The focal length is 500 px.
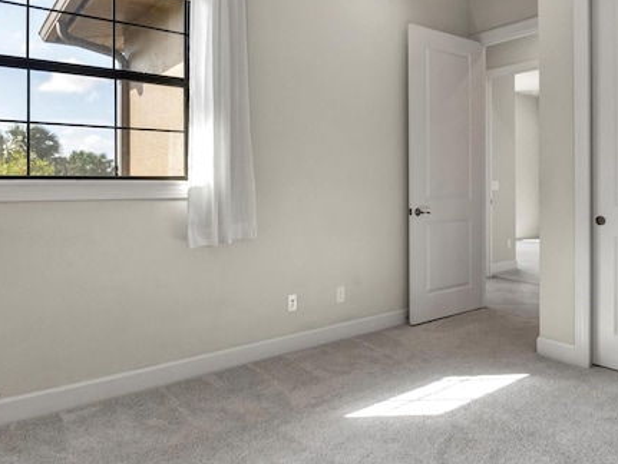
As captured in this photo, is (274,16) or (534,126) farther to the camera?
(534,126)

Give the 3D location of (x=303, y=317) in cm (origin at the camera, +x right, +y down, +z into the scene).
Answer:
(-4, 58, 355)

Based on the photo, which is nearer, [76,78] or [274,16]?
[76,78]

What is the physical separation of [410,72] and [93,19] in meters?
2.30

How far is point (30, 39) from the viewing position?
254cm

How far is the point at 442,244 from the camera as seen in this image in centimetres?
417

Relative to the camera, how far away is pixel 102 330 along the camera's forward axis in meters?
2.81

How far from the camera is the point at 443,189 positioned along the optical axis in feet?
13.6

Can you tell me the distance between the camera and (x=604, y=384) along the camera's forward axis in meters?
2.83

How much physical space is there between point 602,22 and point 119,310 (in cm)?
327

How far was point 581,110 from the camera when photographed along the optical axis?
2.95m

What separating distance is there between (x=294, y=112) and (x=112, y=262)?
1.49 metres

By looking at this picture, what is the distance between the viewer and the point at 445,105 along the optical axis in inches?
161

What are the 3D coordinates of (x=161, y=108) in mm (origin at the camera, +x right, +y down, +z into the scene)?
(-883, -746, 2993)

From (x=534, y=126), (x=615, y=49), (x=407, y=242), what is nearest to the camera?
(x=615, y=49)

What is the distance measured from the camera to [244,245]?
3.24 metres

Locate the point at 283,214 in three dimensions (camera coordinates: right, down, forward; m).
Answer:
(-0.17, -0.13, 3.39)

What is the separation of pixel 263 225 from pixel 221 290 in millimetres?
484

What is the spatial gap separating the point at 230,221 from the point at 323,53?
4.62 ft

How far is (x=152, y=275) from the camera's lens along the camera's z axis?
9.62 ft

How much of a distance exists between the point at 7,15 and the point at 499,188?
5.70 m

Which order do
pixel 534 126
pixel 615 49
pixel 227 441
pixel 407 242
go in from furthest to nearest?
1. pixel 534 126
2. pixel 407 242
3. pixel 615 49
4. pixel 227 441

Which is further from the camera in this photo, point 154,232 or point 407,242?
point 407,242
